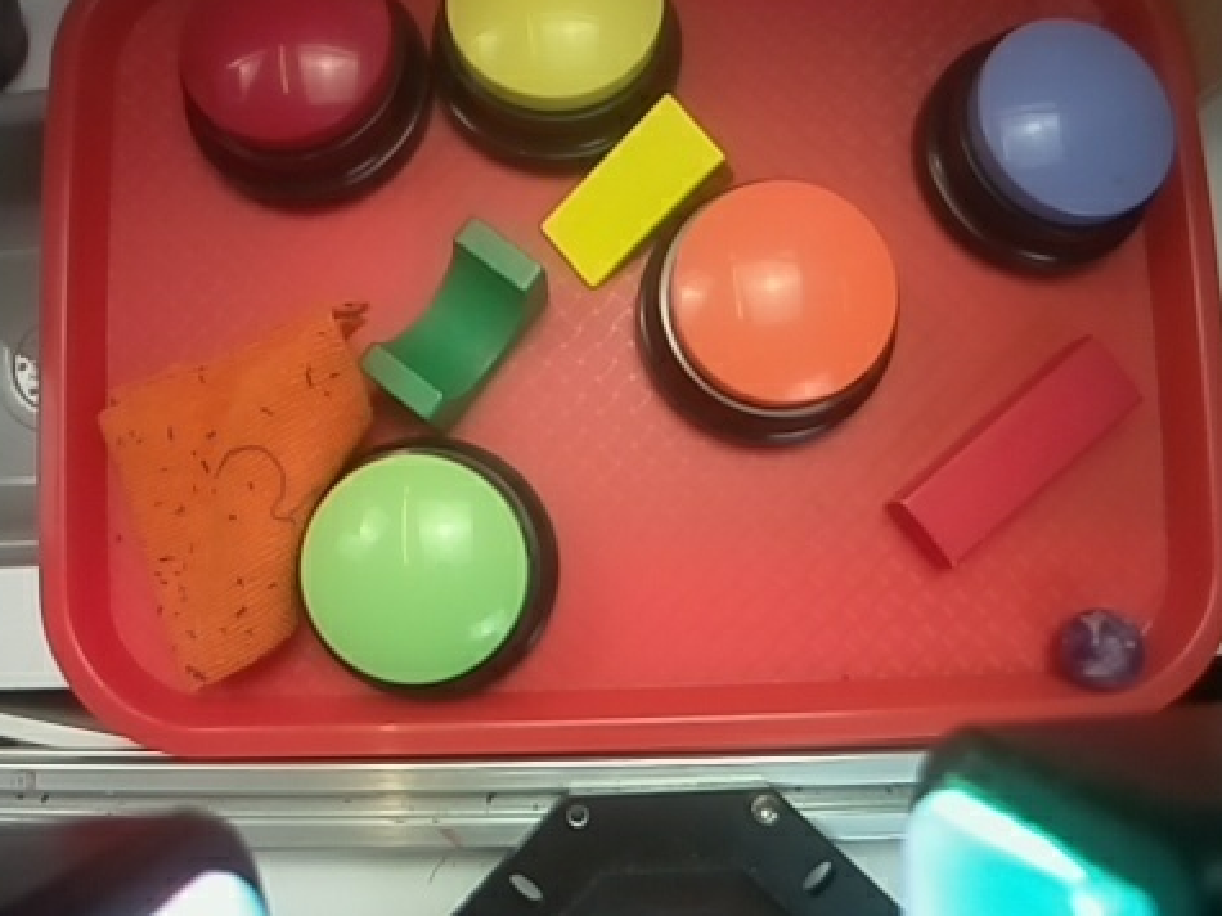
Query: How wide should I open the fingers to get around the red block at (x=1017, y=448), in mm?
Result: 31 mm
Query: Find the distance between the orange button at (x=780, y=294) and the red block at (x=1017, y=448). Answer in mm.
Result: 98 mm
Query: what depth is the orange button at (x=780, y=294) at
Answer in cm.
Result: 26.1 cm
